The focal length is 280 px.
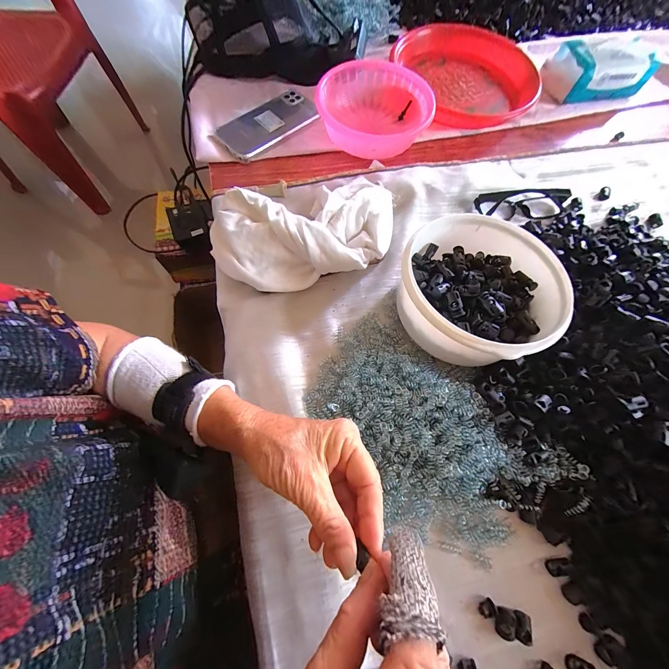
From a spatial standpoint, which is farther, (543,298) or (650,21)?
(650,21)

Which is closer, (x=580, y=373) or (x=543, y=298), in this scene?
(x=580, y=373)

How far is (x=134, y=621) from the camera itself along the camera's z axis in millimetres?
211

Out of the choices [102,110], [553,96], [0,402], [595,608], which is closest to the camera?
[0,402]

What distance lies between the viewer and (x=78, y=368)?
0.23 meters

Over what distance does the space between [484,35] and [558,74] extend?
0.713 ft

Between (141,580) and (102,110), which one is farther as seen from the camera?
(102,110)

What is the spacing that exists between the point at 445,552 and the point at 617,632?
149mm

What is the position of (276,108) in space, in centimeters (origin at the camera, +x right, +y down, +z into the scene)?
(-9.8, -38.2, 47.7)

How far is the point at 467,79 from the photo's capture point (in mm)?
520

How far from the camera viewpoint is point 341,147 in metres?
0.44

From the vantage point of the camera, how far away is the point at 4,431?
183mm

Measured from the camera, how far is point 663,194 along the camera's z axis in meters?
0.44

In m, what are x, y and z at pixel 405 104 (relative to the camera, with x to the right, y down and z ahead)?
(0.118, -0.379, 0.466)

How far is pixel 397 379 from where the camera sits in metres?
0.29

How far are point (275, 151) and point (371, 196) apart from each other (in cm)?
23.0

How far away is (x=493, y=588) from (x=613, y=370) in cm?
22.5

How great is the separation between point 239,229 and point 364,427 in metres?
0.26

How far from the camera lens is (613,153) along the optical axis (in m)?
0.47

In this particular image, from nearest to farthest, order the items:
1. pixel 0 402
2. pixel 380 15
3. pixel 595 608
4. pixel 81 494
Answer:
pixel 0 402
pixel 81 494
pixel 595 608
pixel 380 15

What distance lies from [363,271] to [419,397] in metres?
0.17

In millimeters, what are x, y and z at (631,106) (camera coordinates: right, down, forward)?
(547, -421, 520)

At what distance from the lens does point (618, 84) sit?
48.7 cm
